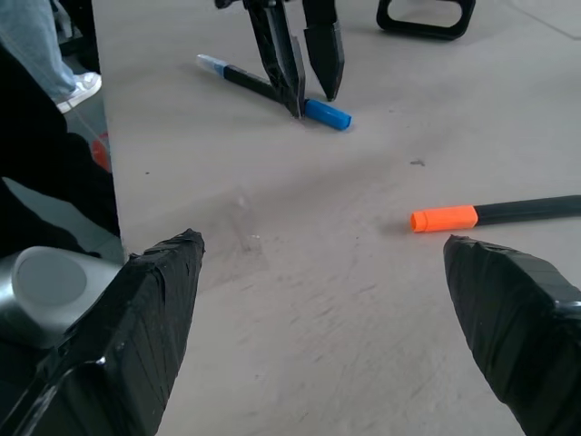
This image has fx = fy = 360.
> distance camera the point at x=84, y=264
Answer in centimetres. Roughly is fine. Just the number.
35
> Say the depth of the point at x=375, y=221. Answer in centimetres. Roughly is fine. Just the number.
19
> how far away is the point at x=132, y=238 from the camera in this shot
Answer in centimetres. Roughly is fine. Just the number.
19
> What's the camera's distance to the point at x=467, y=250 in centimetres? Roughly is fine. Just the number.
9
> how far away is the point at x=84, y=264 from the point at x=376, y=367
Answer in centimetres. Roughly is fine. Just the number.
31
